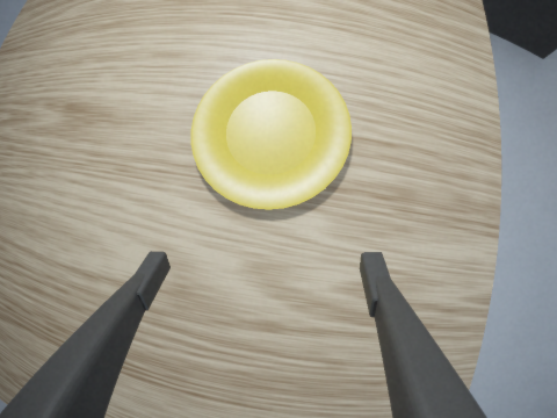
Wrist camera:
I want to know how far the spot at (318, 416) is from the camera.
Approximately 30.2cm.

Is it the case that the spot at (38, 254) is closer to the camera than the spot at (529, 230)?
yes

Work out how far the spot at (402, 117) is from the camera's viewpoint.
33.5cm or so.

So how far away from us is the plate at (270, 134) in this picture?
It's roughly 33.5cm from the lens.

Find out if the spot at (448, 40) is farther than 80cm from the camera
no

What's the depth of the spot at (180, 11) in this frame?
The spot at (180, 11) sits about 36.6cm away.

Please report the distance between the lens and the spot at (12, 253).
About 34.0cm from the camera.

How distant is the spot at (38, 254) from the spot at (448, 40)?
68.2cm

